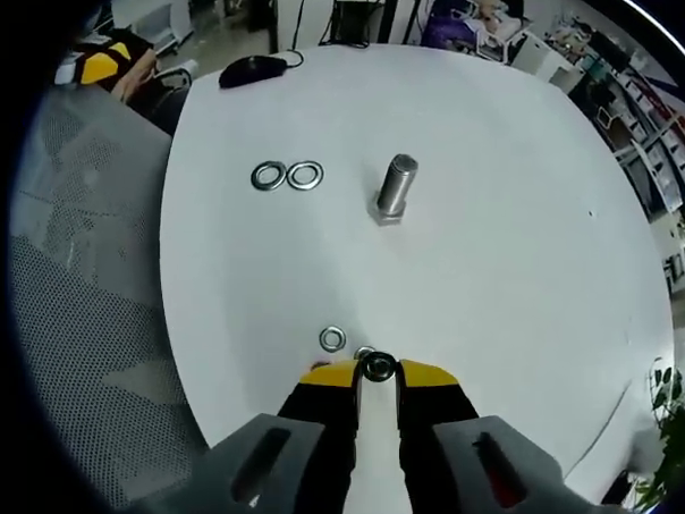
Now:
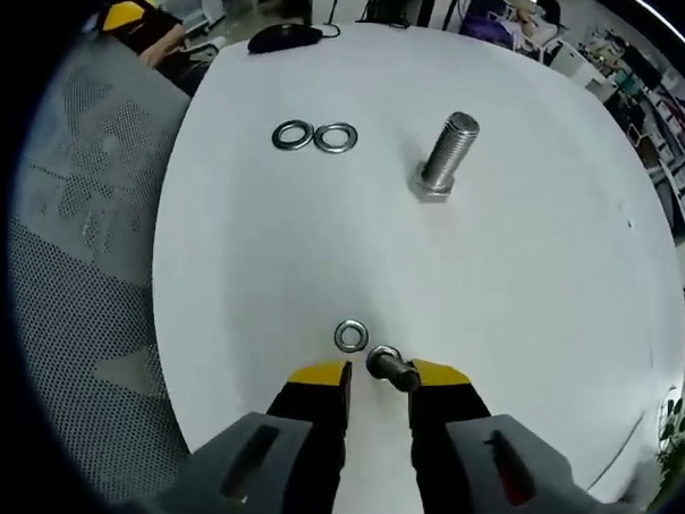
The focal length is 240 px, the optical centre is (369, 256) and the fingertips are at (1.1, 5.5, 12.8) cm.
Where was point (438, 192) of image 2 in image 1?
[392, 216]
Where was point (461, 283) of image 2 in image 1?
[418, 289]
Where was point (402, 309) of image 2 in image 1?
[370, 315]
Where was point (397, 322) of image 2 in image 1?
[369, 327]
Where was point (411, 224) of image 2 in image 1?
[373, 245]
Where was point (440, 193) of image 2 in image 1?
[394, 217]
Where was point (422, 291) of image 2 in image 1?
[386, 299]
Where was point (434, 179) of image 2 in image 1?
[388, 207]
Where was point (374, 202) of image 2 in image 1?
[341, 229]
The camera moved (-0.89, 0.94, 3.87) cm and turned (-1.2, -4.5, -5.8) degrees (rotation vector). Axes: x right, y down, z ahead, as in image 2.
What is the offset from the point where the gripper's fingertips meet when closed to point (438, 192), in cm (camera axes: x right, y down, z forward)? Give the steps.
Same point in image 1: (392, 216)
Lens distortion: too large to triangulate
Estimated depth ≈ 15.5 cm
Right of the camera ≈ 4.7 cm
Down from the camera ≈ -4.4 cm
From the fingertips = (right, down, depth) - fingertips = (4.7, -4.4, 15.5) - (1.1, 5.5, 12.8) = (3.6, -9.9, 2.7) cm
Between the fingers? no
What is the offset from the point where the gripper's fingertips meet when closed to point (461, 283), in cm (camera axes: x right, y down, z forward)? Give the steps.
Same point in image 1: (418, 289)
Lens distortion: too large to triangulate
Estimated depth ≈ 14.8 cm
Right of the camera ≈ 6.0 cm
Down from the camera ≈ 1.7 cm
From the fingertips = (right, down, depth) - fingertips = (6.0, 1.7, 14.8) - (1.1, 5.5, 12.8) = (4.9, -3.8, 2.0) cm
Between the fingers? no
